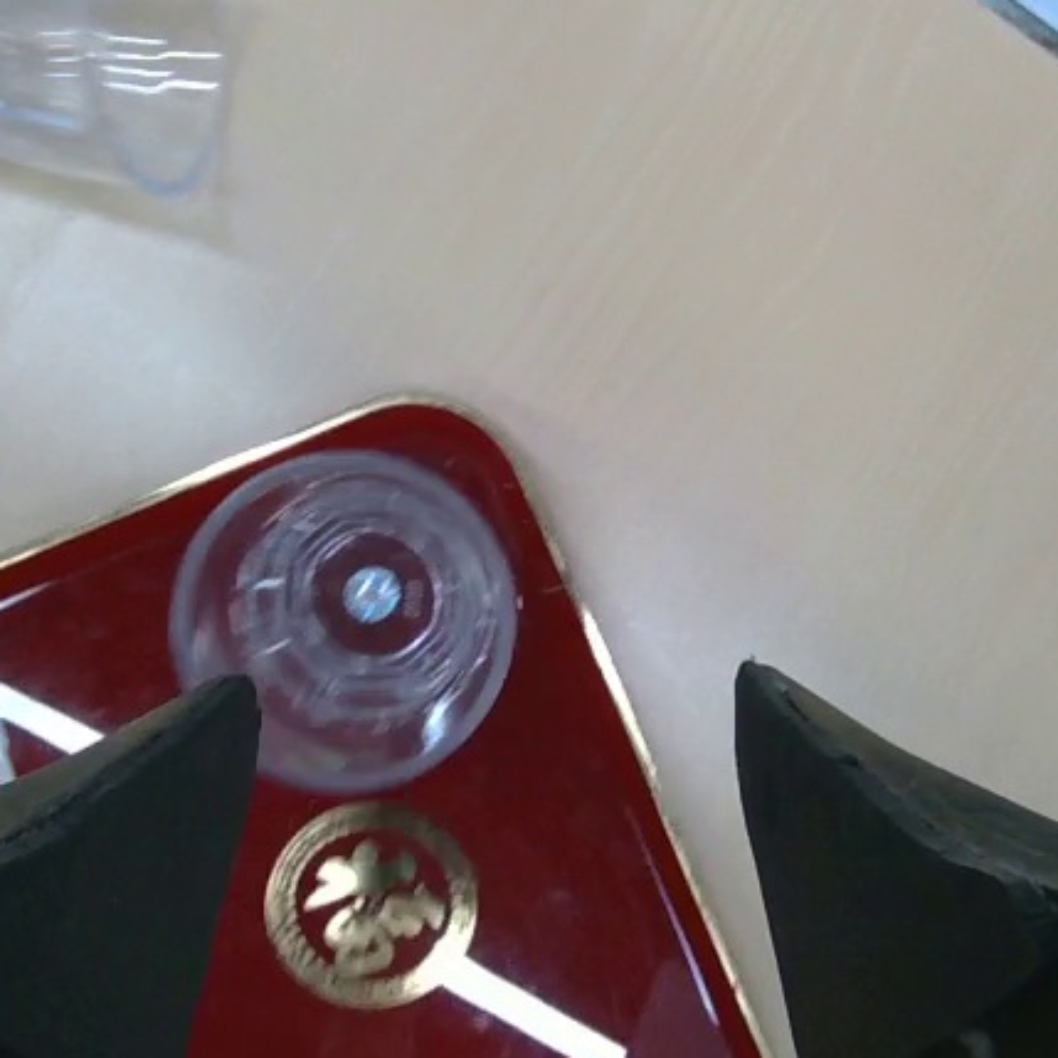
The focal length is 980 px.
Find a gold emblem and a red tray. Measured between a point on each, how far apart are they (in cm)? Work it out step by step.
Gold emblem: at (371, 893), depth ≈ 25.6 cm
Red tray: at (536, 997), depth ≈ 26.1 cm
Difference in the image plane ≈ 5.3 cm
Depth difference = 26.1 − 25.6 = 0.5 cm
Distance = √(difference in the image plane² + depth difference²) = √(5.3² + 0.5²) = 5.3 cm
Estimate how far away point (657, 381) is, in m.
0.255
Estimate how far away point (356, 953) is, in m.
0.257
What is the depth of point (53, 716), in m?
0.246
